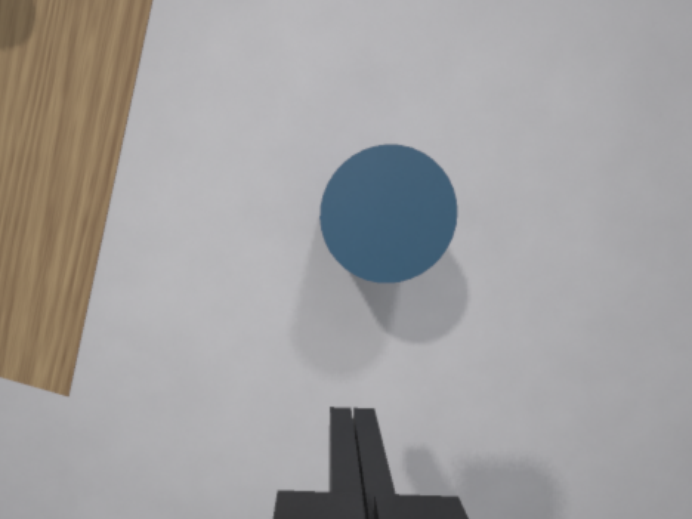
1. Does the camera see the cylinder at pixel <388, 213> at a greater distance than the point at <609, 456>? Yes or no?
no
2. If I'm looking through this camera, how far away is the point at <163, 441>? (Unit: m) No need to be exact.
0.27 metres
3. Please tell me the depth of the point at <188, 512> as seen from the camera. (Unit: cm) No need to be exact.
28 centimetres
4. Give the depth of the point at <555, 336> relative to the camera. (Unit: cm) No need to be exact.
27 centimetres
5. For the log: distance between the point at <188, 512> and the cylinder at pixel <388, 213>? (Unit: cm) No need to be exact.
24 centimetres
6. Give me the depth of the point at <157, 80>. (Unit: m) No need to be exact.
0.24 metres
